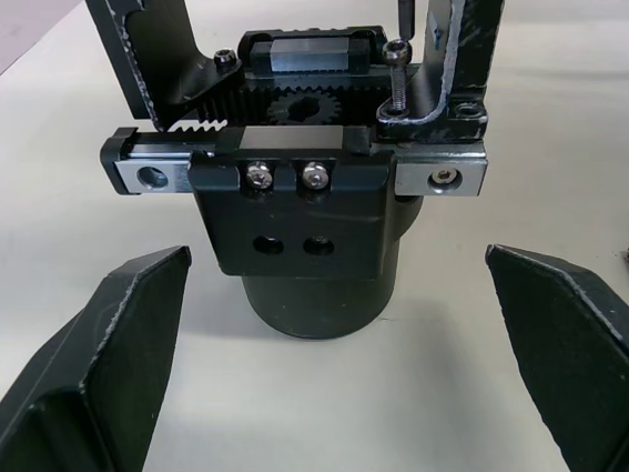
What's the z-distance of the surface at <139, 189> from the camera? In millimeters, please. The camera is 91 mm from the surface at <139, 189>.
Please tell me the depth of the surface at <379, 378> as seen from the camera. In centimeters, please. Depth: 10.8 cm.
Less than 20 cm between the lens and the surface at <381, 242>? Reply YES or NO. YES.
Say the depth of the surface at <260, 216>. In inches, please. Somewhere near 3.2 in.
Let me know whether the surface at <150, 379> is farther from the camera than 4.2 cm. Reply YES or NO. YES.
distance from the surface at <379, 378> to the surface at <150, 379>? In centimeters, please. The distance is about 5.7 cm.
